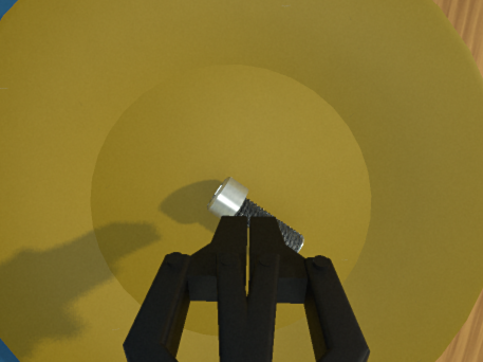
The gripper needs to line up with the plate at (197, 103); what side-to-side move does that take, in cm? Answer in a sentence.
The lateral move that lines the hand up with the plate at (197, 103) is 2.5 centimetres to the left.
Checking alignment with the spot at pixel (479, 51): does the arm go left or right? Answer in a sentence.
Aligning the TCP with the spot at pixel (479, 51) requires a shift to the right.
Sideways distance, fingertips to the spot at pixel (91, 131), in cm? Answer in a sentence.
Laterally, the spot at pixel (91, 131) lies away from the gripper tips by 7.4 centimetres to the left.
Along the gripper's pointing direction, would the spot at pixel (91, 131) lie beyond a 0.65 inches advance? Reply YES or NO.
YES
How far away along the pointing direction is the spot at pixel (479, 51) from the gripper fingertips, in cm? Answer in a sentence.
Depth-wise, along the approach, the spot at pixel (479, 51) lies in front of the fingers by 6.1 centimetres.
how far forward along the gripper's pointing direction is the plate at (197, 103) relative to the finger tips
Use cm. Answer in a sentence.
Along the tool axis, the plate at (197, 103) sits beyond the tool tip by 4.6 centimetres.
